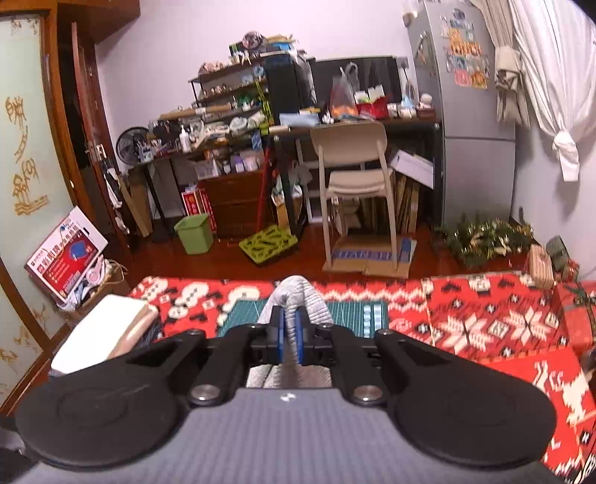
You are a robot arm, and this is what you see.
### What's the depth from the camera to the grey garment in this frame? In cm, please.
I'd say 15 cm.

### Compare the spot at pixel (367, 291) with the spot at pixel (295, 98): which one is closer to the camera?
The nearer one is the spot at pixel (367, 291).

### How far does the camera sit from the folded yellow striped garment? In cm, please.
I can't see the folded yellow striped garment here.

